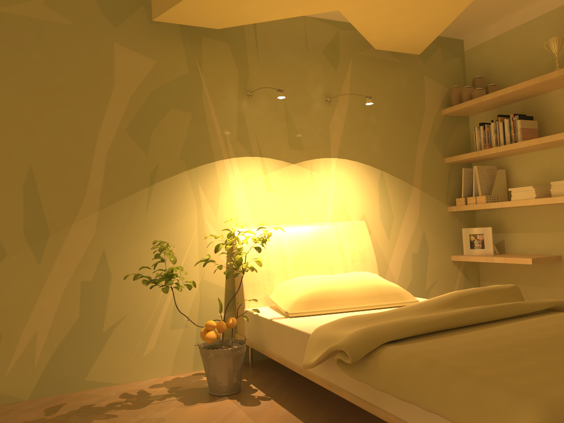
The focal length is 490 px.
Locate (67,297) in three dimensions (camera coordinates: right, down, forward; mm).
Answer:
(-1225, 489, 2790)

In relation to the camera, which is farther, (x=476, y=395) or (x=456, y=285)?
(x=456, y=285)

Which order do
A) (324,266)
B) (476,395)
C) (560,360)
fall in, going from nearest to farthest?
(476,395) → (560,360) → (324,266)

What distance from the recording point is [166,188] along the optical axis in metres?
3.06

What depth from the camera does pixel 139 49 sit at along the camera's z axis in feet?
9.96

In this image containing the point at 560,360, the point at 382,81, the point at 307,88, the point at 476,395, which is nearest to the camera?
the point at 476,395

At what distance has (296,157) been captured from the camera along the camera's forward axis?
3.45 m

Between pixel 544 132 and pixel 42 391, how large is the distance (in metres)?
3.68

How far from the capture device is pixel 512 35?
3739 mm

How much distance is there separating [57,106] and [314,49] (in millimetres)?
1801

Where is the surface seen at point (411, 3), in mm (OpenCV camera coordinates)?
(767, -1229, 2887)

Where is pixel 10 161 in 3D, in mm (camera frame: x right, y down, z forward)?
(-1504, -276, 2709)

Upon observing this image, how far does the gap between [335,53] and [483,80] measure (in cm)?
124

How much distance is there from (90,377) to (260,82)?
7.05 ft

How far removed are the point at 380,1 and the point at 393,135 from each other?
120 centimetres

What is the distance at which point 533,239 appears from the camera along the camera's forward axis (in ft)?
11.9

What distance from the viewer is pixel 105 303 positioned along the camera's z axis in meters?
2.87

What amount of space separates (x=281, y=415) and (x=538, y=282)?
235 centimetres

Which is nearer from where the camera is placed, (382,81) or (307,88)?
(307,88)

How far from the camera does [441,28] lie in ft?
10.8

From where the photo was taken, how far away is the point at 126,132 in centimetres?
298

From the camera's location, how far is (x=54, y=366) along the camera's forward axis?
2.74 metres

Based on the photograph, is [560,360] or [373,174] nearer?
[560,360]
